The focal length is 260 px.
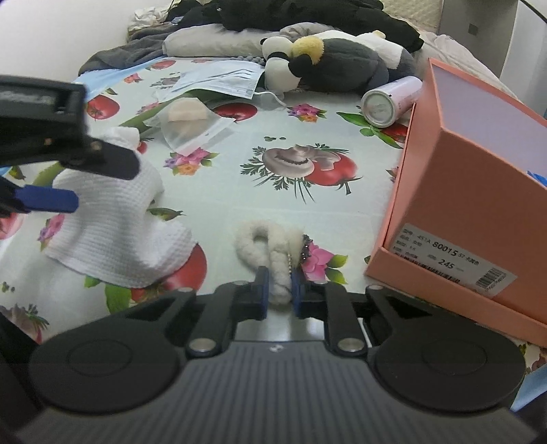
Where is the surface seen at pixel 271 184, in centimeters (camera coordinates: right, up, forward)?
(-0.6, 2.6, 24.2)

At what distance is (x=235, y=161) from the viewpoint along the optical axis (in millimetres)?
266

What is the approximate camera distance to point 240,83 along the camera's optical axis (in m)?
0.328

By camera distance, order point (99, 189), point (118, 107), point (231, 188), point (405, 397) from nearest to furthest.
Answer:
point (405, 397) < point (99, 189) < point (231, 188) < point (118, 107)

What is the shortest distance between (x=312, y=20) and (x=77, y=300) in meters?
0.722

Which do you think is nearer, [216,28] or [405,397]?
[405,397]

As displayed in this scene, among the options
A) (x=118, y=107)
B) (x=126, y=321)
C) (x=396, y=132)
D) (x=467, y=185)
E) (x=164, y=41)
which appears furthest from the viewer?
(x=164, y=41)

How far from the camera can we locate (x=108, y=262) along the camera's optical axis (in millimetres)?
164

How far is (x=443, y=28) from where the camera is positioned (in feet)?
4.047

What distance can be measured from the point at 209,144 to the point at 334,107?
0.686 feet

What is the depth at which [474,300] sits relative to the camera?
0.424 ft

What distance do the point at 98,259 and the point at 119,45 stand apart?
189.3cm

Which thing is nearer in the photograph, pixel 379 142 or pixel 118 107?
pixel 379 142

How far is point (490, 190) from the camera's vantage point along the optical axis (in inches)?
3.49

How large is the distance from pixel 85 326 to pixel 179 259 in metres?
0.121

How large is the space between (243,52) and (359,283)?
0.611 metres

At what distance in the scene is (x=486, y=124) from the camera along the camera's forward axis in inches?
11.52

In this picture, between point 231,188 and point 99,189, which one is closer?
point 99,189

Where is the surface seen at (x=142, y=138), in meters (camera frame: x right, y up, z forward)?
(-0.181, 0.099, 0.297)

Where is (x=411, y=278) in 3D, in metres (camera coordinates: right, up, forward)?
(0.090, -0.044, 0.150)

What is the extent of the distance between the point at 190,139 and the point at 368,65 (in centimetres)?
30.5

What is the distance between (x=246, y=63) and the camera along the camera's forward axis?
35.4cm

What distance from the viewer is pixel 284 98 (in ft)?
1.242
